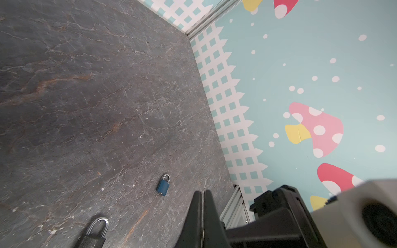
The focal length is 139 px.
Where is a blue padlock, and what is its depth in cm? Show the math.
Location: (163, 187)
Opposite edges: (160, 193), (168, 174)
Size in pixels = √((168 − 160)² + (193 − 174)²) = 21 px
Real size ≈ 4.7 cm
Distance from the camera = focal length × real size / size in pixels = 139 × 4.7 / 21 = 31.1 cm
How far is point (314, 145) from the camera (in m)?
0.490
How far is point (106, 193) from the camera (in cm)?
23.2
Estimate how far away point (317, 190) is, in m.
0.495
